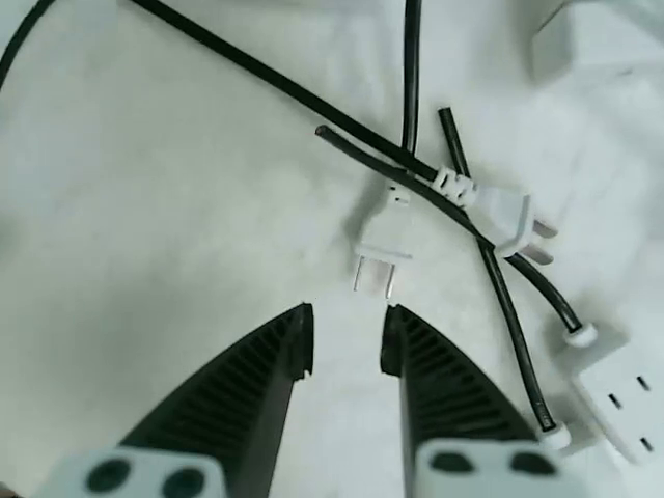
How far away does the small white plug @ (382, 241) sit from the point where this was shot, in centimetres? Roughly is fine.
~18 cm.
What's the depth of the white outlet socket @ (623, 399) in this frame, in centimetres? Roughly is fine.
~18 cm.
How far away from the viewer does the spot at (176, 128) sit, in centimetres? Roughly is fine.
~18 cm.
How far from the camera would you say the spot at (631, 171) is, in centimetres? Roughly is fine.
~18 cm.
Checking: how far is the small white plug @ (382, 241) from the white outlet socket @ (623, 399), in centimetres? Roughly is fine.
~11 cm.
